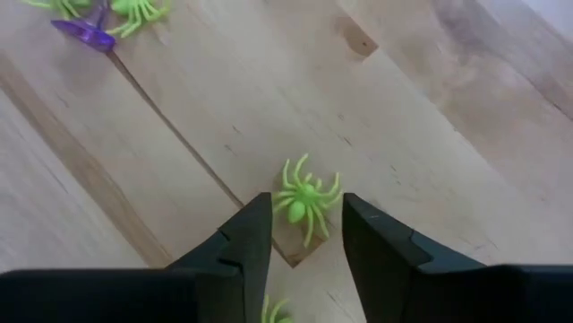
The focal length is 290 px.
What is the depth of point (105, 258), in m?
0.117
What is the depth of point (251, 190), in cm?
11.8
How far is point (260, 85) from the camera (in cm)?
12.0
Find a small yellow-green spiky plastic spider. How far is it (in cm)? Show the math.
Pixel: (305, 200)
Opposite edges: (280, 191), (329, 208)
Apparent size = sqrt((329 - 280)**2 + (208 - 191)**2) = 52 px
Actual size ~ 2.1 cm
Depth = focal length * actual size / apparent size = 290 * 2.1 / 52 = 11.7 cm
